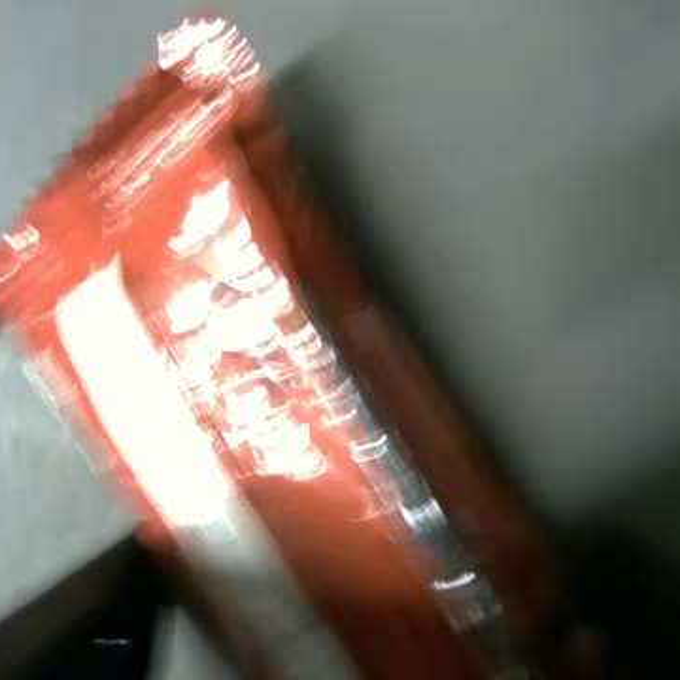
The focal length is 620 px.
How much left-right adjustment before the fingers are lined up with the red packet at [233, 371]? 1.6 centimetres left
